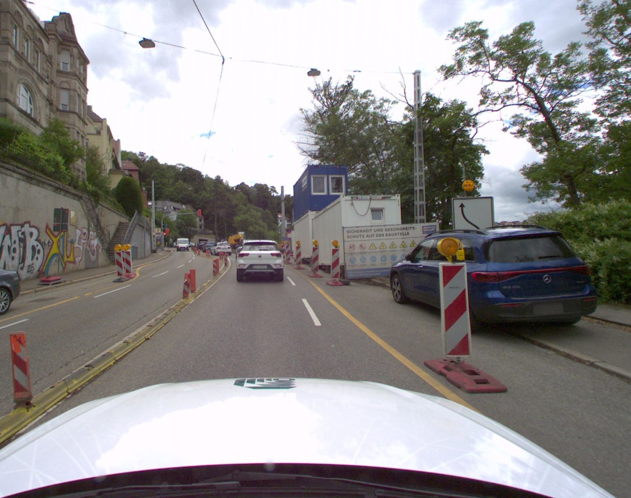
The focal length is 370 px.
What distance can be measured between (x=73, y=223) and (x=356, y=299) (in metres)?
15.8

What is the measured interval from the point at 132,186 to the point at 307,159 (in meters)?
18.1

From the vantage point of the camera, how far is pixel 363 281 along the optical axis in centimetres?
1398

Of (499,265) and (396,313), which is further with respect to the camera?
(396,313)

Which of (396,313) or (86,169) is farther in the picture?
(86,169)

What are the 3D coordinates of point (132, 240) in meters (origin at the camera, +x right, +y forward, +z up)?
(-15.46, 29.37, 0.69)

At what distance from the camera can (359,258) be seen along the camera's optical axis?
13.5 m

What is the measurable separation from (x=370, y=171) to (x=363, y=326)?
19041 millimetres

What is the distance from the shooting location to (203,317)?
7.20 m

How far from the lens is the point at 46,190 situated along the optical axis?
15.1 metres

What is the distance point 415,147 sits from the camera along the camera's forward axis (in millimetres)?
18205

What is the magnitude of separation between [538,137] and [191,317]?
16.0m

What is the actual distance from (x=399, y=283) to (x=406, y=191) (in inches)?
459

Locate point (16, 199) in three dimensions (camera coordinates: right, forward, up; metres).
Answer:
(-11.72, 12.96, 1.87)

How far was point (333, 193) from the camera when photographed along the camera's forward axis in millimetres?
23154

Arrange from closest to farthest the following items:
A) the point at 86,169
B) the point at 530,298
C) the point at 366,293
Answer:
the point at 530,298
the point at 366,293
the point at 86,169

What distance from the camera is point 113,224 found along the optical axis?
28.6m

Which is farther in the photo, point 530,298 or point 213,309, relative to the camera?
point 213,309

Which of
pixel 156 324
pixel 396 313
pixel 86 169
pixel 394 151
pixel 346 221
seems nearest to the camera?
pixel 156 324

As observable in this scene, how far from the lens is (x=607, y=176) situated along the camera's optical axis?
17789mm

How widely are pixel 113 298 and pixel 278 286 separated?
5142 mm

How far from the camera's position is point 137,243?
103ft

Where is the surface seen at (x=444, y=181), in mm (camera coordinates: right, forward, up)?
(6945, 22009, 3754)
